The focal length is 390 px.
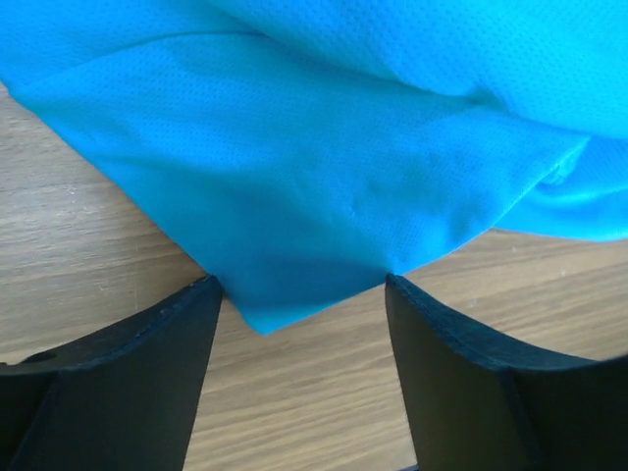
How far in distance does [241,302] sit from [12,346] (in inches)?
3.29

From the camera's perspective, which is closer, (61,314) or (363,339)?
(61,314)

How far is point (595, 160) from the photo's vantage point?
0.138 meters

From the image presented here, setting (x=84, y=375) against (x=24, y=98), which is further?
(x=24, y=98)

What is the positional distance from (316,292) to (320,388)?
69mm

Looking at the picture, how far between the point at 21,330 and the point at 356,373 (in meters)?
0.147

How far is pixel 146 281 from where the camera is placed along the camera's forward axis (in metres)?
0.142

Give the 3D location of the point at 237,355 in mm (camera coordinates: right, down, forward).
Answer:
(-35, 51, 171)

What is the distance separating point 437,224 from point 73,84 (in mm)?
118

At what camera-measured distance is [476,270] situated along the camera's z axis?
0.191 meters

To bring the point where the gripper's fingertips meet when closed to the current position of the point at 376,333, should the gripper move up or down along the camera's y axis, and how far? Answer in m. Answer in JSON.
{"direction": "down", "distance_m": 0.029}

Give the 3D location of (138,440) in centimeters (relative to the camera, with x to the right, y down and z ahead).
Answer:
(-3.8, 4.3, 8.2)

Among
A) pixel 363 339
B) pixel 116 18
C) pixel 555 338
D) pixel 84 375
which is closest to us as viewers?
pixel 84 375

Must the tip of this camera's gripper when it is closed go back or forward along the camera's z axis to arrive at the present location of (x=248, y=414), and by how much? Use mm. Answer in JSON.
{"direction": "forward", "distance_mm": 41}

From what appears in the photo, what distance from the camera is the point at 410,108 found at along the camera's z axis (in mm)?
112

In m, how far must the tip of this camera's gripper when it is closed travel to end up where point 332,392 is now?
0.083

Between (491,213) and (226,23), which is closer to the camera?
(226,23)

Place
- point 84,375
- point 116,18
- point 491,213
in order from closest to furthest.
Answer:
point 84,375 < point 116,18 < point 491,213

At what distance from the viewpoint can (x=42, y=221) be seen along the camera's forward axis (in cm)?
12.2

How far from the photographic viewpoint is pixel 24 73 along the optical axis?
0.312ft

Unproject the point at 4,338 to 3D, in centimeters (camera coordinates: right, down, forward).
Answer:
(-11.2, 3.5, 13.6)

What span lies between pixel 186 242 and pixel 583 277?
219mm

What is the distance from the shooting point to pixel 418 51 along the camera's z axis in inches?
3.16

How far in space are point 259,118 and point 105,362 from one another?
7.3 centimetres

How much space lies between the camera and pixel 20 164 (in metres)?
0.113

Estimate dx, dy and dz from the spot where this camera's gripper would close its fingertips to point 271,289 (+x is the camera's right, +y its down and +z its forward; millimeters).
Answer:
(-12, 3, 1)

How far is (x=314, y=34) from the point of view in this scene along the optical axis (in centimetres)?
8.0
